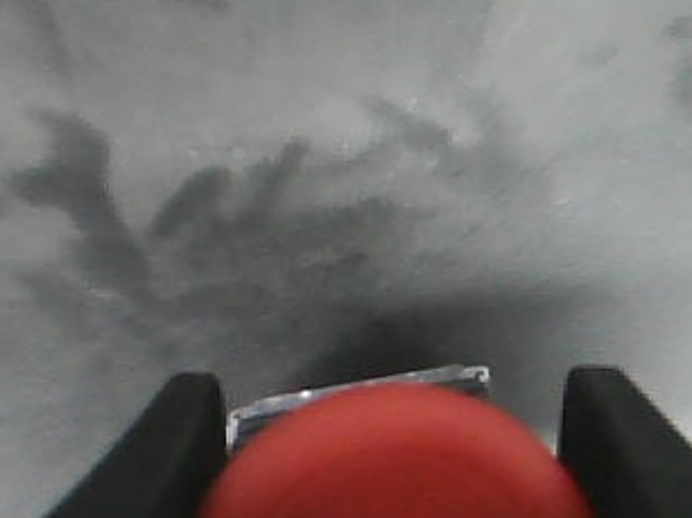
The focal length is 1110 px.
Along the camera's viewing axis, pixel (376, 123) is 0.21 m out.
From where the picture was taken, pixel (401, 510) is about 0.10 m away.
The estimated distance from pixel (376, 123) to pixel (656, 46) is 0.06 m.
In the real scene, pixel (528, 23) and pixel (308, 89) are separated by 0.04 m, point to point.
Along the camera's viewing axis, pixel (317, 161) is 0.21 m out.
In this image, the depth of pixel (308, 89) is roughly 0.21 m.
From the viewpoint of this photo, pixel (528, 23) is 0.21 m away.
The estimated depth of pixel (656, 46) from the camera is 0.21 m.
